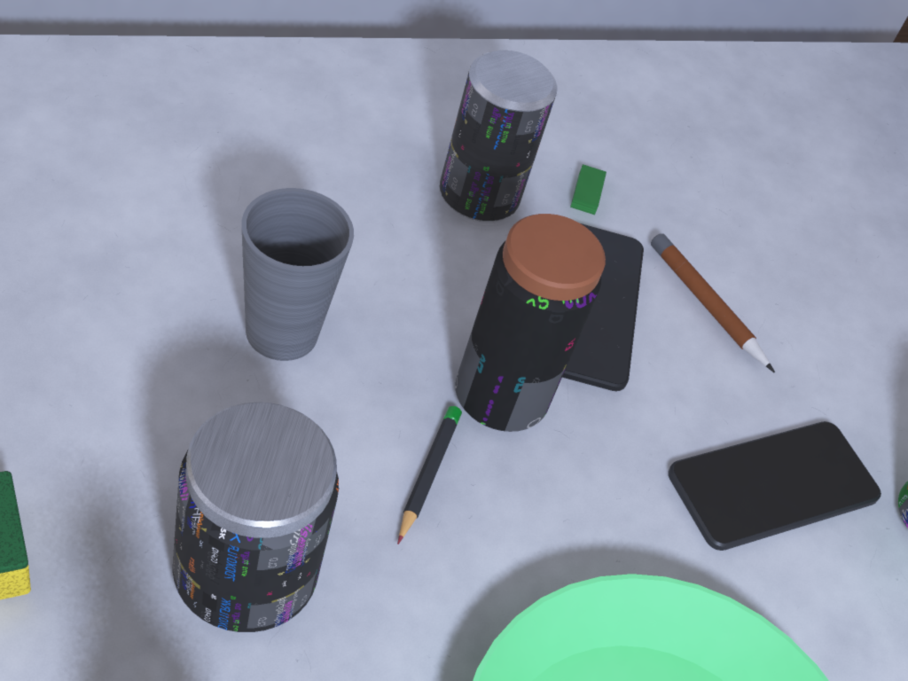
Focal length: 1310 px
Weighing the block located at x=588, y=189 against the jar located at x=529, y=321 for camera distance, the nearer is the jar.
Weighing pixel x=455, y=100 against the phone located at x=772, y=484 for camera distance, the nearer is the phone located at x=772, y=484.
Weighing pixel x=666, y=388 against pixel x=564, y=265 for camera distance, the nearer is pixel x=564, y=265.
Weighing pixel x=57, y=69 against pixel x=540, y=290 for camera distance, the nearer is pixel x=540, y=290.
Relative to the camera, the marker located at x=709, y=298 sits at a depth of 1003 mm.
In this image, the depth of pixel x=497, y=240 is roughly 1014 mm.
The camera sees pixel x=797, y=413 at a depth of 962 mm.
